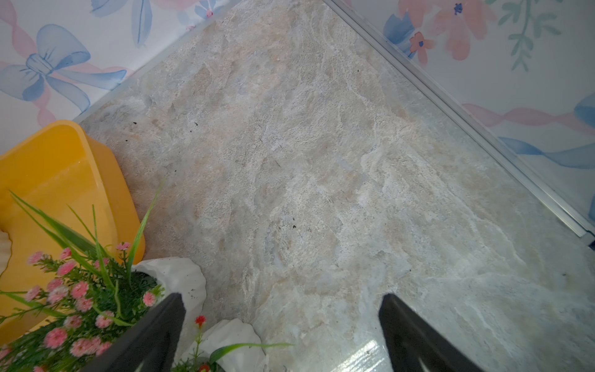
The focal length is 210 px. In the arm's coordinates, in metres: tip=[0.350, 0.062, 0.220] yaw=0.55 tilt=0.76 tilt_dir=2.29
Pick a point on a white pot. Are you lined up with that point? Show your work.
White pot: at (176, 273)
Where the gripper would land, going straight down: (308, 268)
Gap right in the image ~ -0.161 m
Gap up in the image ~ -0.004 m
Image right, in the arm's axes = (cos(yaw), sin(yaw)) = (cos(0.55), sin(0.55)) = (0.853, 0.523)
Image up, in the arm's axes = (-sin(yaw), cos(yaw)) = (-0.523, 0.853)
Move = gap right * image right + gap up * image up = -0.161 * (0.853, 0.523) + (-0.004) * (-0.523, 0.853) = (-0.135, -0.088) m
New position = tip + move = (0.350, 0.062) + (-0.135, -0.088) = (0.215, -0.026) m
Length of the move = sqrt((-0.135)**2 + (-0.088)**2) = 0.161 m
Lined up (within 0.02 m)? 0.161 >= 0.02, so no
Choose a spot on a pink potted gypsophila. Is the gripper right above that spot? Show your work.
Pink potted gypsophila: at (98, 297)
Where the gripper would land, going straight down: (308, 268)
Gap right in the image ~ -0.173 m
Gap up in the image ~ -0.016 m
Image right, in the arm's axes = (cos(yaw), sin(yaw)) = (cos(0.55), sin(0.55)) = (0.853, 0.523)
Image up, in the arm's axes = (-sin(yaw), cos(yaw)) = (-0.523, 0.853)
Move = gap right * image right + gap up * image up = -0.173 * (0.853, 0.523) + (-0.016) * (-0.523, 0.853) = (-0.139, -0.104) m
New position = tip + move = (0.350, 0.062) + (-0.139, -0.104) = (0.211, -0.042) m
Length of the move = sqrt((-0.139)**2 + (-0.104)**2) = 0.174 m
Lined up (within 0.02 m)? 0.174 >= 0.02, so no
